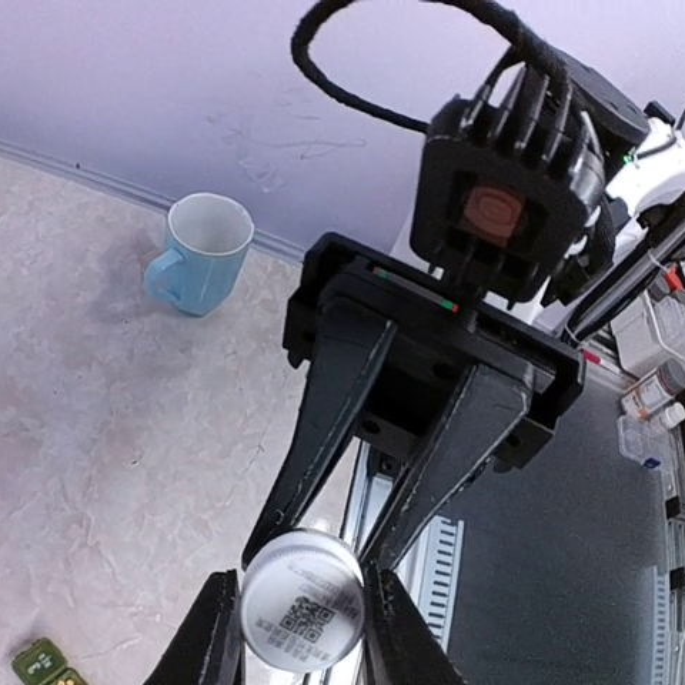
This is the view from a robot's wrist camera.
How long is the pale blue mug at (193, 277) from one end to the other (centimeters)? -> It measures roughly 12.3 cm.
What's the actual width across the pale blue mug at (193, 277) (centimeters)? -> Roughly 7.5 cm.
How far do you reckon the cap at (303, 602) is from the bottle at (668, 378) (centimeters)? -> Best guess: 72.6 cm.
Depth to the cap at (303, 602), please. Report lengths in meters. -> It's roughly 0.085 m from the lens.
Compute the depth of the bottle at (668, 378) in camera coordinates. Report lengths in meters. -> Around 0.581 m.
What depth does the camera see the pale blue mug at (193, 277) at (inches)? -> Maybe 18.3 in.
